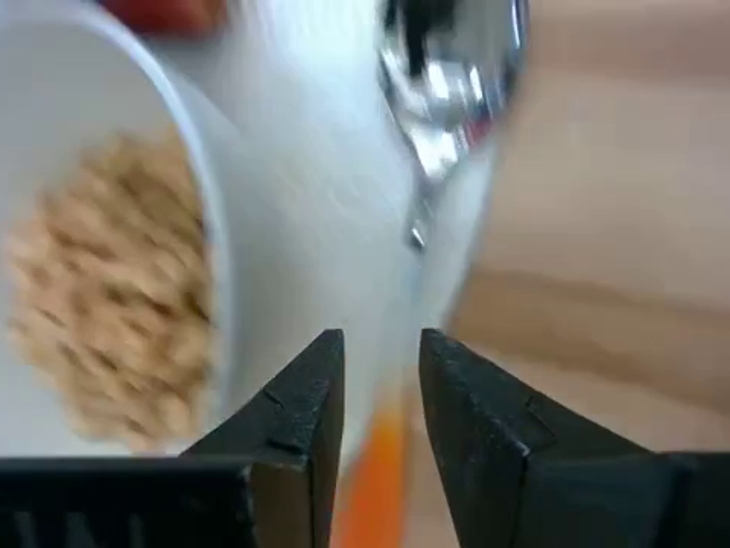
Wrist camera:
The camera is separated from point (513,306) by 135 millimeters.
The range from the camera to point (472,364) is 87 millimeters.
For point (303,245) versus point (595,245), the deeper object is point (303,245).
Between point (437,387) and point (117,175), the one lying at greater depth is point (117,175).
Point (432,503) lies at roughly 147 millimeters from the camera.
